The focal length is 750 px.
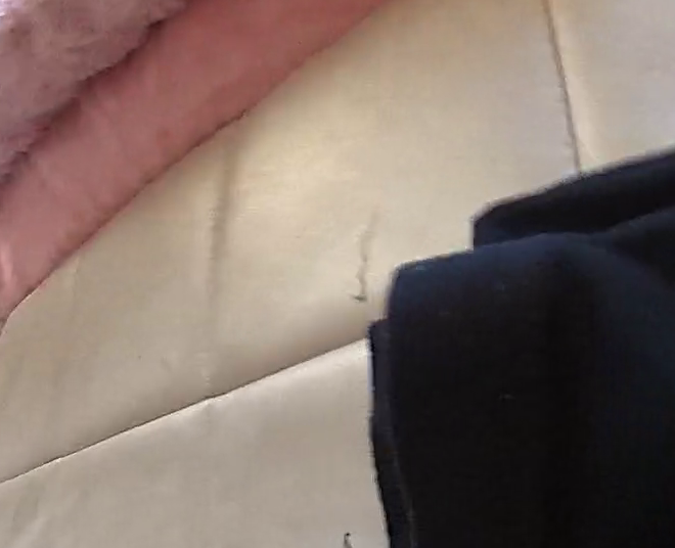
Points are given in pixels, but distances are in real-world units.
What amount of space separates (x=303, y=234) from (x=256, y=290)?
0.118ft

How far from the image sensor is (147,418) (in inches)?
15.36

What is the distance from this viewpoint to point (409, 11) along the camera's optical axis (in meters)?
0.319

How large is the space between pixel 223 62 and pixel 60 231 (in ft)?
0.756

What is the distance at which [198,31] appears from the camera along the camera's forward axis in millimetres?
431

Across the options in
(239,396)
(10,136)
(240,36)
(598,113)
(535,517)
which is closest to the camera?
(535,517)

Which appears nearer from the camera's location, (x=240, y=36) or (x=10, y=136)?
(x=240, y=36)

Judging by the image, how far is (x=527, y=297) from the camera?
15.2 centimetres

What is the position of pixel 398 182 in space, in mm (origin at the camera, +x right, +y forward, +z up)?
(22, 287, 35)

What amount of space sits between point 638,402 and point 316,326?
171 mm

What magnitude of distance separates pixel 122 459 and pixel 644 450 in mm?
325

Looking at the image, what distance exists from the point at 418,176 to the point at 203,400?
149 mm

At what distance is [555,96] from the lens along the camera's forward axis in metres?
0.239

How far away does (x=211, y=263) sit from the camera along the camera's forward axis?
0.380 m

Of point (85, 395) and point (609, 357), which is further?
point (85, 395)

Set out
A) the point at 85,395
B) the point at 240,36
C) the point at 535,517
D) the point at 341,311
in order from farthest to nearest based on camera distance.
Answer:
the point at 85,395, the point at 240,36, the point at 341,311, the point at 535,517

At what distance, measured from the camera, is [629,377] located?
0.469 ft

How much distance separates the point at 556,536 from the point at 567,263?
5.5cm

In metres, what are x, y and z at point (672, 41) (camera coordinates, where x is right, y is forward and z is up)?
(0.098, 0.209, 0.074)

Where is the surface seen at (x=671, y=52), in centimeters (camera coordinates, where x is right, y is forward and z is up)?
(9.7, 20.9, 7.0)

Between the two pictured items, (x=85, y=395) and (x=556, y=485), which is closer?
(x=556, y=485)

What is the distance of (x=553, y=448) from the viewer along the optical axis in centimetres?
14.6

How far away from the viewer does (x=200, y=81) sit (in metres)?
0.435
